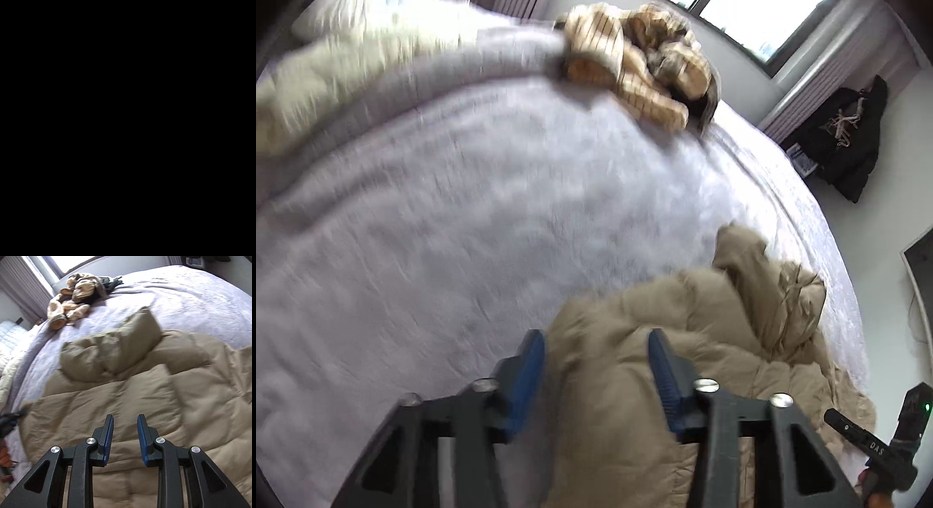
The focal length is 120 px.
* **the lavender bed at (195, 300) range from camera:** 291mm
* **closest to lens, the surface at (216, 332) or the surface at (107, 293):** the surface at (216, 332)
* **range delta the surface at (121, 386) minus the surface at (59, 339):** -282mm
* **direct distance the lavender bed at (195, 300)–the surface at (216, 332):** 192mm
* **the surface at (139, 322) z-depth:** 187mm
